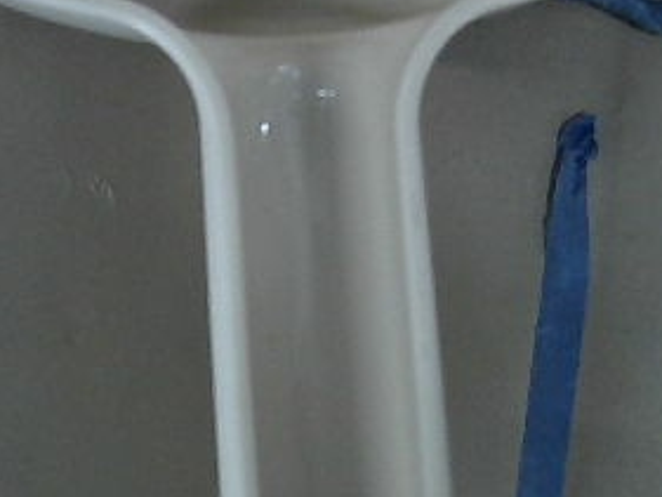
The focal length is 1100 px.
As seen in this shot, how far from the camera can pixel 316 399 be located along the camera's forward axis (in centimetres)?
15.1

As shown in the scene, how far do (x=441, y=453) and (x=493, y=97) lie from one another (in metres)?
0.10

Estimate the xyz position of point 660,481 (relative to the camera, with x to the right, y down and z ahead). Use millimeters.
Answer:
(71, 50, 242)

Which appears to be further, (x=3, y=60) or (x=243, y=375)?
(x=3, y=60)

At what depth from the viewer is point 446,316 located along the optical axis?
23.1cm

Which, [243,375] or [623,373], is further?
[623,373]

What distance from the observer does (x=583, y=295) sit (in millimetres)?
234

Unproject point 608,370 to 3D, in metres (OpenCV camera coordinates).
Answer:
(0.059, 0.026, 0.237)

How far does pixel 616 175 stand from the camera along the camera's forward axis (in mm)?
232

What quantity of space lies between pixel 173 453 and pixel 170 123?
0.228 ft

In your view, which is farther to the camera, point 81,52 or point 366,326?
point 81,52

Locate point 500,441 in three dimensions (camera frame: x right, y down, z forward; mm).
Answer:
(36, 41, 236)

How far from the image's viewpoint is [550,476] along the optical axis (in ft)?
0.78

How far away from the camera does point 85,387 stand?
228mm

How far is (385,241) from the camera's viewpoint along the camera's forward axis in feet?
0.50

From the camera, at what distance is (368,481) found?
5.77 inches

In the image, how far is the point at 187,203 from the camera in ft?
0.74

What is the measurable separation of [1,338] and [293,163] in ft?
0.32

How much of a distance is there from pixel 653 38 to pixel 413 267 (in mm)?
108

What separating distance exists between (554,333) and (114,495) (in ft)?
0.33

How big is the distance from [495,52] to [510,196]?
1.16 inches
